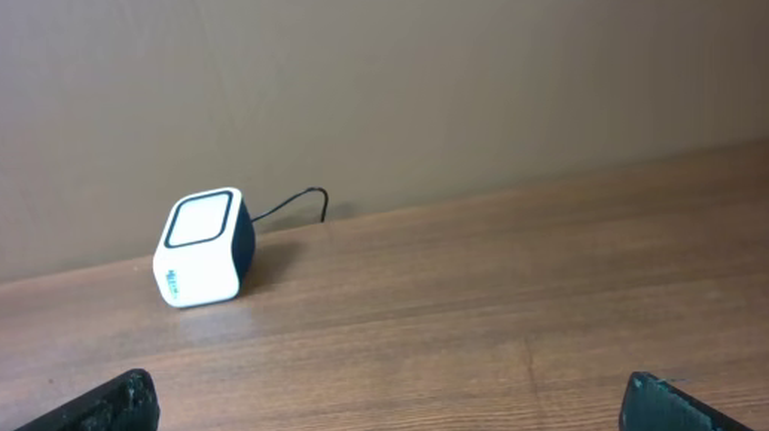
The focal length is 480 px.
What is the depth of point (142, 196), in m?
0.667
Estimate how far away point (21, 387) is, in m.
0.458
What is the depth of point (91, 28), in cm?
57.1
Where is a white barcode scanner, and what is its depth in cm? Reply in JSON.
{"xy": [207, 242], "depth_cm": 50.9}
